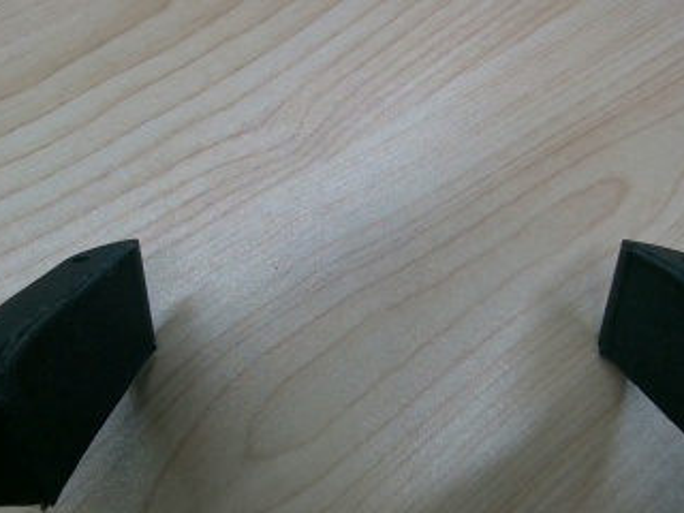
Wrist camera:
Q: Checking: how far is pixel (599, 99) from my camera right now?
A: Around 4.9in.
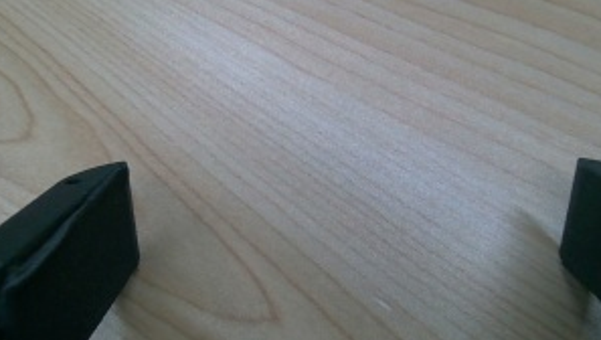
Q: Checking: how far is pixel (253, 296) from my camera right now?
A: Around 3.7in.
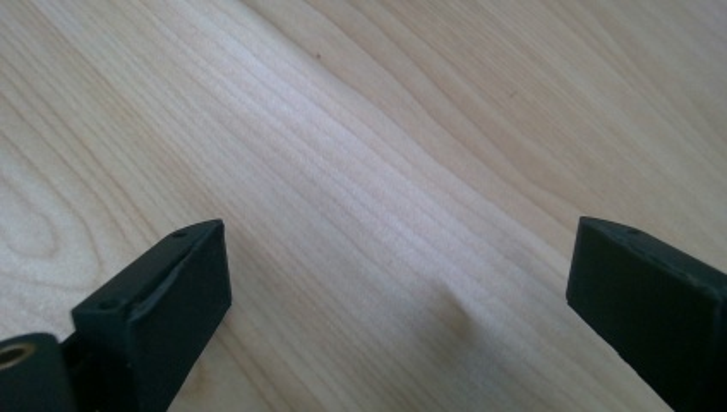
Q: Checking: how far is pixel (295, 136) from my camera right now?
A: Around 4.8in.
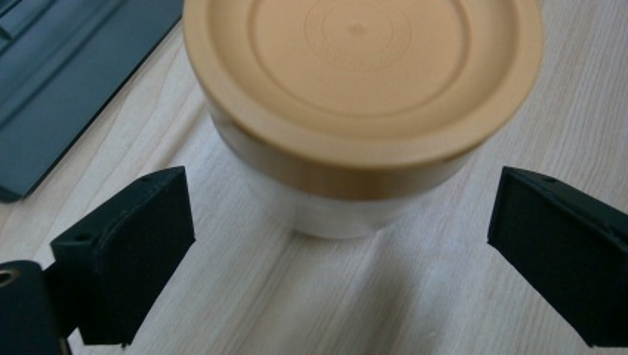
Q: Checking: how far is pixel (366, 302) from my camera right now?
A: Around 5.2in.
